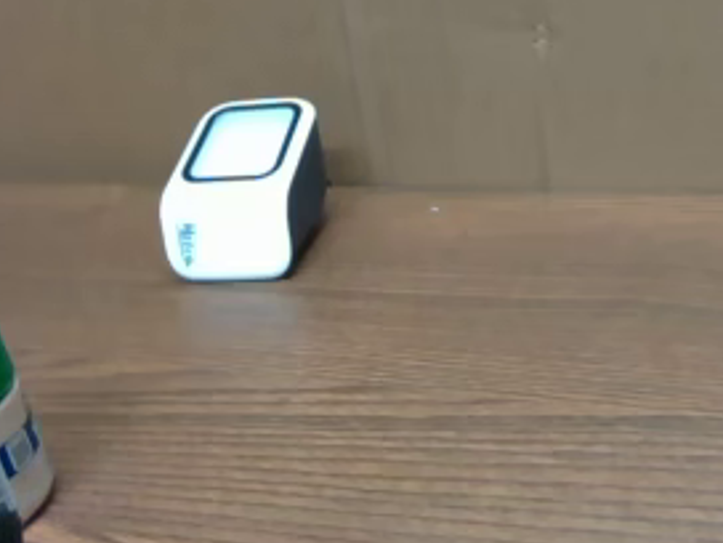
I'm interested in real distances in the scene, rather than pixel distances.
**Now find how far point <256, 339> is from point <211, 270>. Tell me briefly.**
Straight line: 87 mm.

**depth of point <256, 339>
Tell me briefly.**
Its depth is about 522 mm.

**Is point <708, 216> more in the foreground than point <384, 216>?**
yes

**Is point <200, 304> less than 1000 mm out from the lens?**
yes

